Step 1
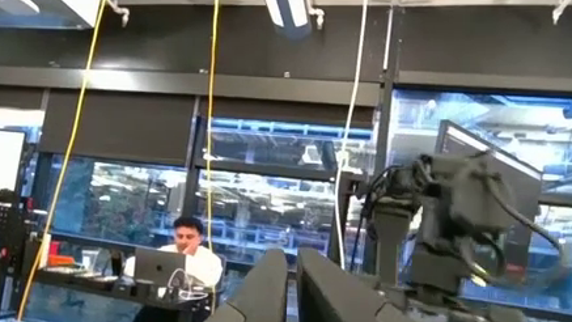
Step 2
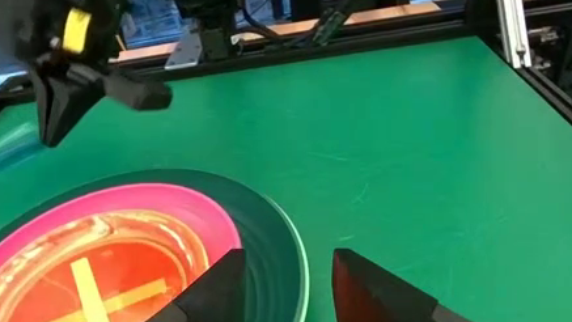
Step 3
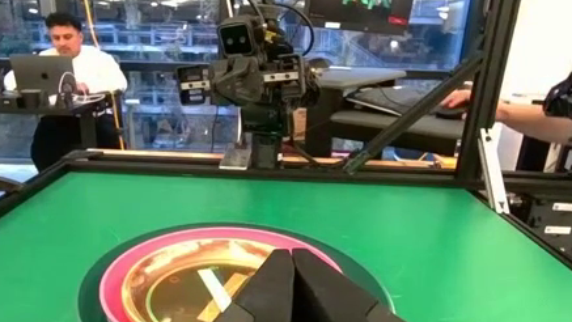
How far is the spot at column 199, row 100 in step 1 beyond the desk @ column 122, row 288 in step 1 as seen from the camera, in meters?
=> Roughly 1.35 meters farther from the camera.
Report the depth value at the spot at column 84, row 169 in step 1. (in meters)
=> Approximately 3.47 meters.
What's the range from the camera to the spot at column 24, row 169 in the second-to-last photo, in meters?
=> It's 0.48 meters away.
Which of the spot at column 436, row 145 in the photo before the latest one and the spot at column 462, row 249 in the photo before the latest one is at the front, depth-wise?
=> The spot at column 462, row 249 in the photo before the latest one sits closer.
